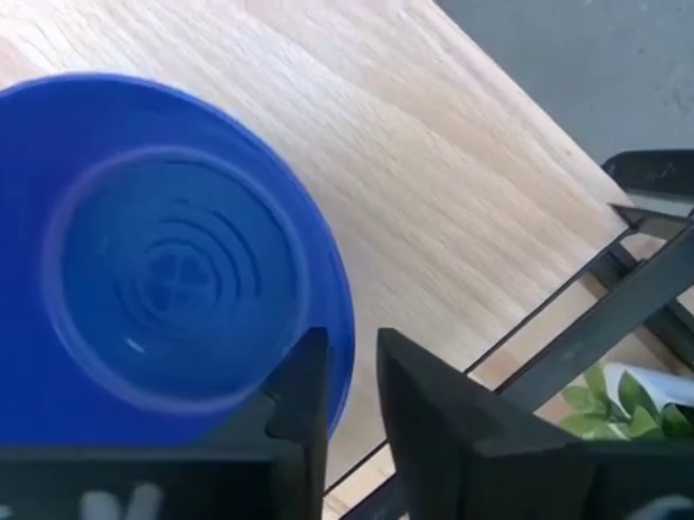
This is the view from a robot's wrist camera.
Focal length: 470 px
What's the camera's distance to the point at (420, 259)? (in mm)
138 millimeters
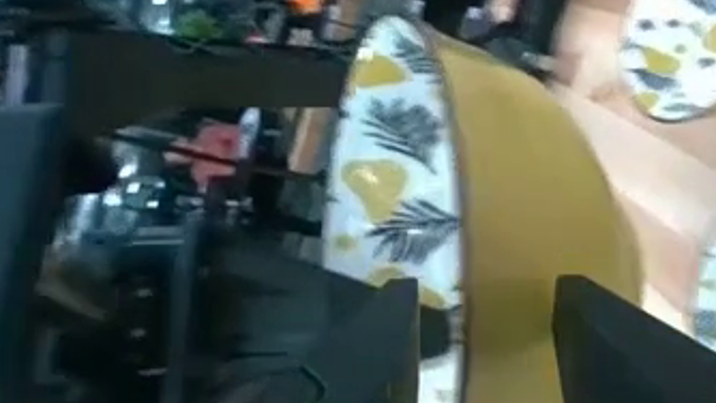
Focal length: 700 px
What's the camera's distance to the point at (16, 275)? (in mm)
136 millimeters
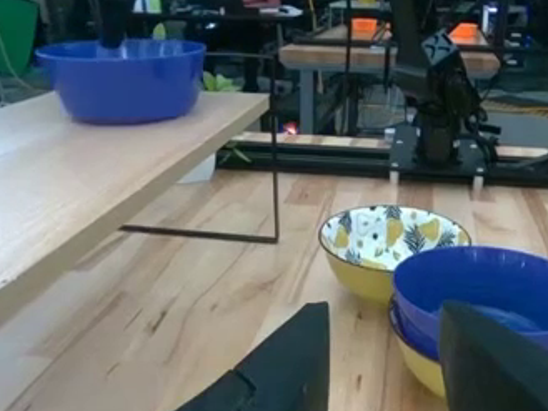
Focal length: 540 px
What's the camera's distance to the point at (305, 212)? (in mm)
627 millimeters
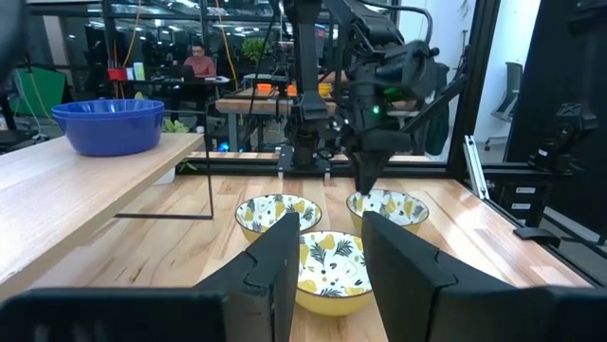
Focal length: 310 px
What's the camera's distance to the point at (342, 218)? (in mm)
545 millimeters
